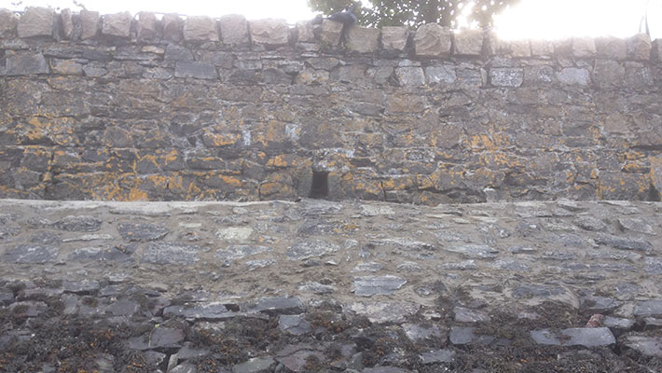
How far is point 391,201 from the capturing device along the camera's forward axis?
4.54 metres

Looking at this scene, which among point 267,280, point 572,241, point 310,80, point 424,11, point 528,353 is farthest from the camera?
point 424,11

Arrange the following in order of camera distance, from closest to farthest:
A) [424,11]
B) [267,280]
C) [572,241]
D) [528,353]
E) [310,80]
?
[528,353] → [267,280] → [572,241] → [310,80] → [424,11]

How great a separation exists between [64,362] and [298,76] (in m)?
2.83

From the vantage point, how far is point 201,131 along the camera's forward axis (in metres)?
4.43

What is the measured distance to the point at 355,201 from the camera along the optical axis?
4.35 meters

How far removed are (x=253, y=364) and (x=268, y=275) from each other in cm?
83

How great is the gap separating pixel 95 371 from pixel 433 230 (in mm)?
2309

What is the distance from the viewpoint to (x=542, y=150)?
4715 millimetres

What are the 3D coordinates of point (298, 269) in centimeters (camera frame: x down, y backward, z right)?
(49, -337, -19)

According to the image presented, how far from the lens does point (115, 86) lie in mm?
4387

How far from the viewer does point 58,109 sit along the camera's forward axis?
431 centimetres

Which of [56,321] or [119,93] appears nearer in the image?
[56,321]

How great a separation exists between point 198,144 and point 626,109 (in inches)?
140

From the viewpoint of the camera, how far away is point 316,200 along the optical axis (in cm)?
429

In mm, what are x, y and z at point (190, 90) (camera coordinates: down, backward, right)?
(-740, -4445, -1087)

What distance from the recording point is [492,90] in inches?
188

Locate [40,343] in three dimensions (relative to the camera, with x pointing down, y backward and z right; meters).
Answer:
(0.70, -2.56, -1.30)

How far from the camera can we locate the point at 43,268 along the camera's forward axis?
3.22m

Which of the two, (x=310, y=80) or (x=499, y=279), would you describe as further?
(x=310, y=80)

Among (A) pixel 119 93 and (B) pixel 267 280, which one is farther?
(A) pixel 119 93

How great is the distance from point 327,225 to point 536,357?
5.43ft

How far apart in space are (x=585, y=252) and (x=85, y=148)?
11.9ft
